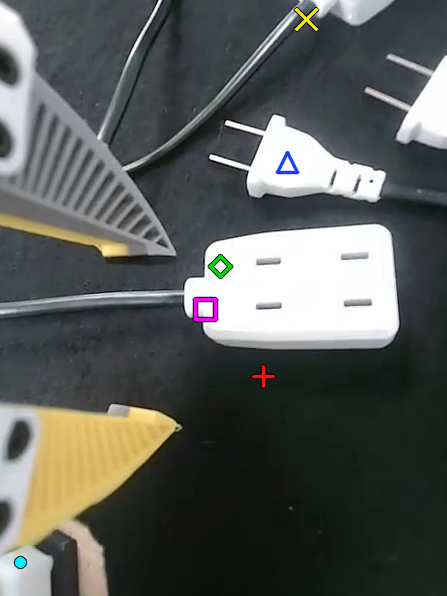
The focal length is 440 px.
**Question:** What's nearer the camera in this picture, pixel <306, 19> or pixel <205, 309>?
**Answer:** pixel <205, 309>

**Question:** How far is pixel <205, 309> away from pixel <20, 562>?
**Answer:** 8.9 cm

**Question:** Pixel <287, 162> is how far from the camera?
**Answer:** 14.2 cm

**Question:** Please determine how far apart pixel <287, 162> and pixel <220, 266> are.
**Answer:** 4.3 cm

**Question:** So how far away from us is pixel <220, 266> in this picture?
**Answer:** 12.9 cm

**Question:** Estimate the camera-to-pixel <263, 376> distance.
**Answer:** 13.4 cm

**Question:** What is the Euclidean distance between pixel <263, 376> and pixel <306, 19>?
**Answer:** 13.0 cm

